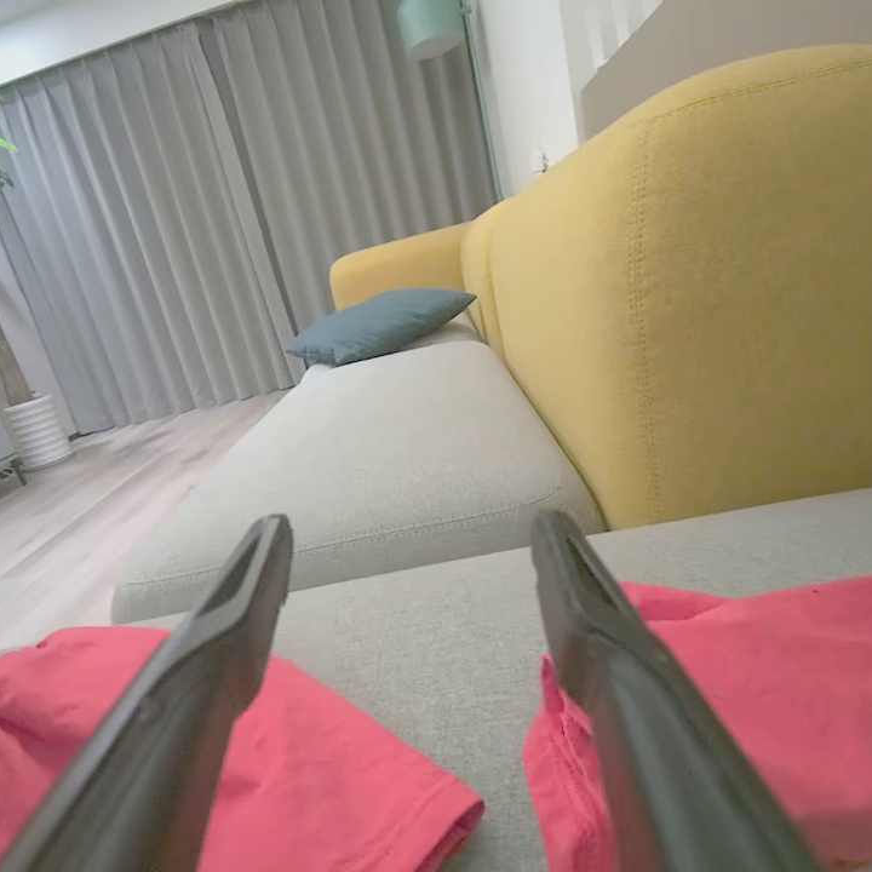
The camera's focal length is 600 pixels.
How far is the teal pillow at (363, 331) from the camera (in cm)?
179.3
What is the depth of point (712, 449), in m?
0.508
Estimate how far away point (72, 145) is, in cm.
339.9
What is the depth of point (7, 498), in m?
2.796
